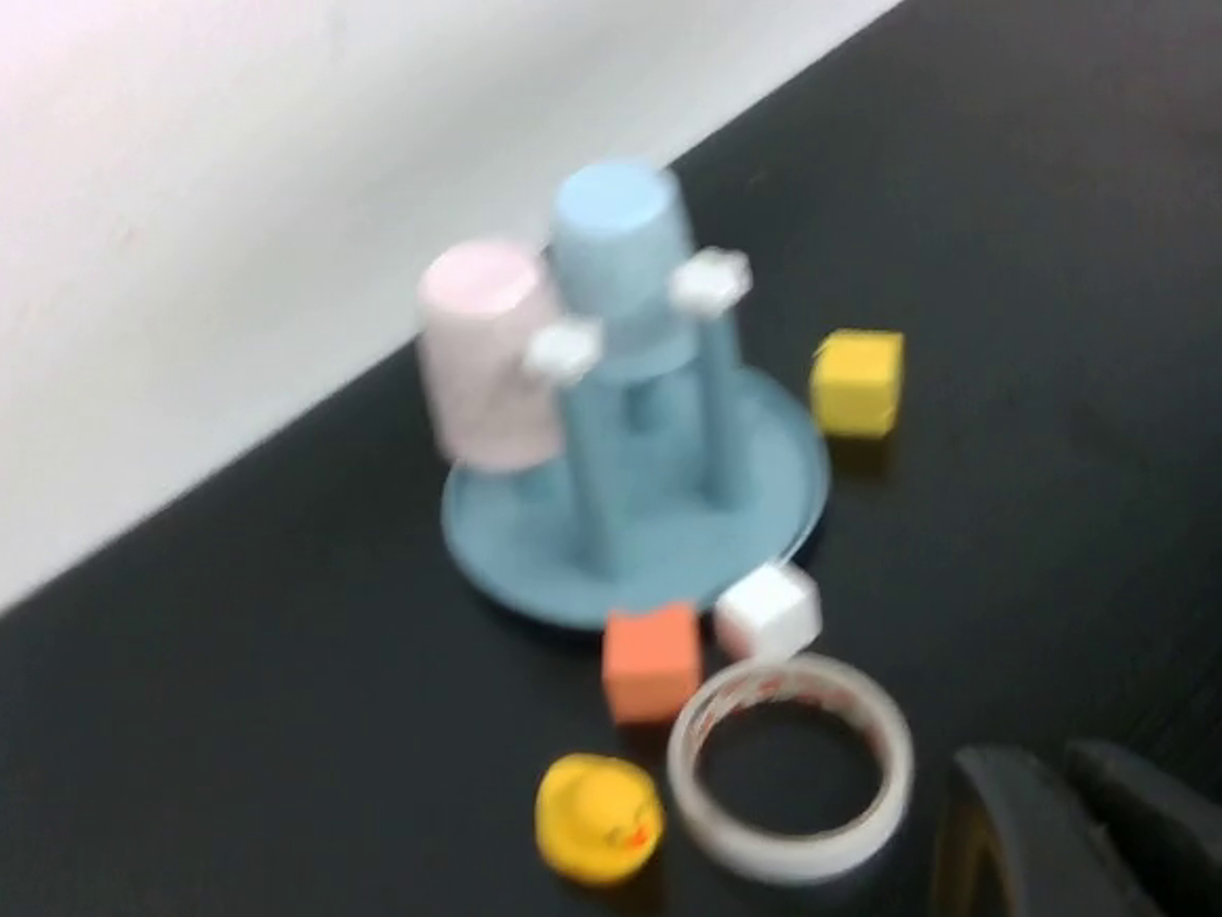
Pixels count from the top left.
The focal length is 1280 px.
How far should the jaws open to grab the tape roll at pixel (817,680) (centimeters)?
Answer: 9.4
